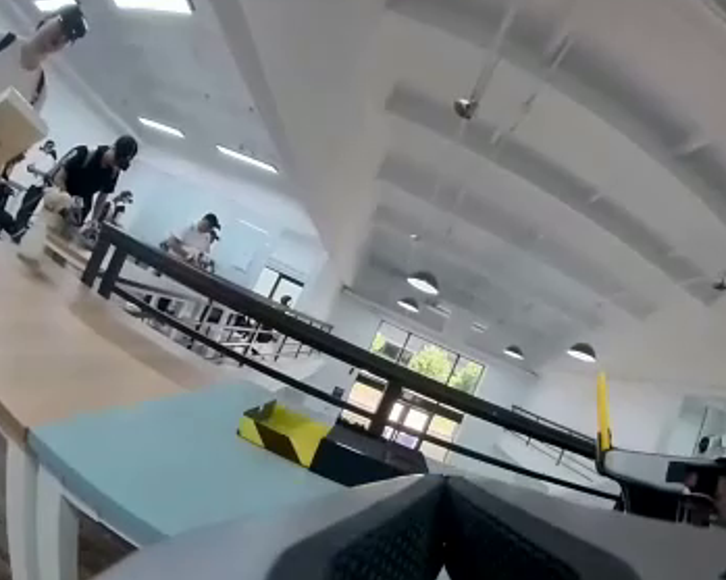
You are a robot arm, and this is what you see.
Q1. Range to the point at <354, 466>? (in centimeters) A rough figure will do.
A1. 61 cm

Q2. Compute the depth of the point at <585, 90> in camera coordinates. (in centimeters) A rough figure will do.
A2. 231 cm

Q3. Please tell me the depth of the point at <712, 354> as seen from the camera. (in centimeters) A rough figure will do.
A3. 333 cm

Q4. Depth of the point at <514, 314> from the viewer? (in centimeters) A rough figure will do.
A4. 708 cm

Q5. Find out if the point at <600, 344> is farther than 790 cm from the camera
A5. no

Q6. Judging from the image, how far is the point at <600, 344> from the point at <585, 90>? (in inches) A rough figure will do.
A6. 219 in

